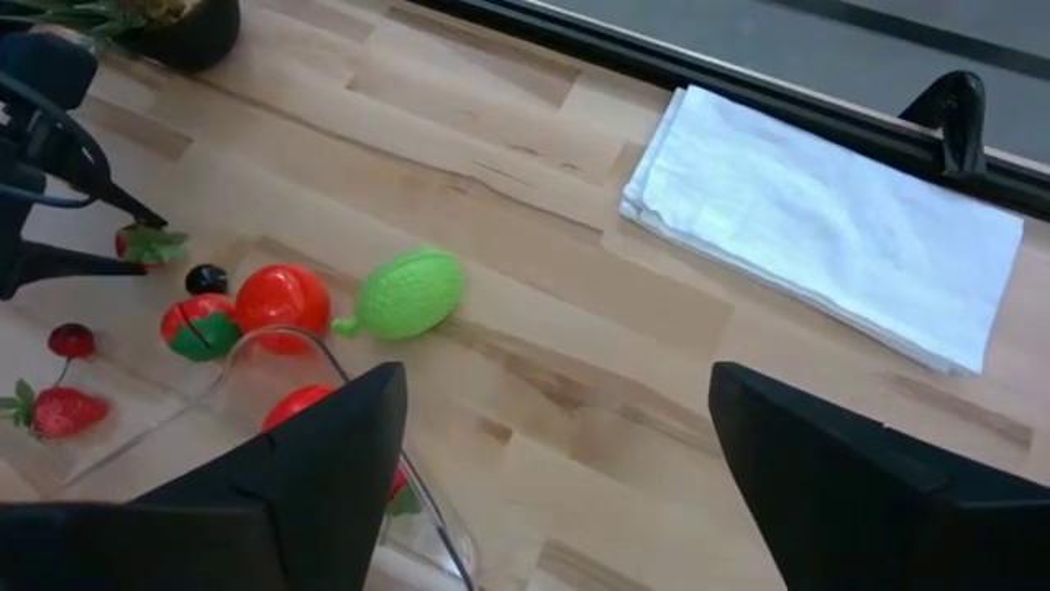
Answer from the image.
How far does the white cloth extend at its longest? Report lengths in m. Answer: 0.240
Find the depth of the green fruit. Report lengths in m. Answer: 0.312
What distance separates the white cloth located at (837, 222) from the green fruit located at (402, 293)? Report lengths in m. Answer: 0.284
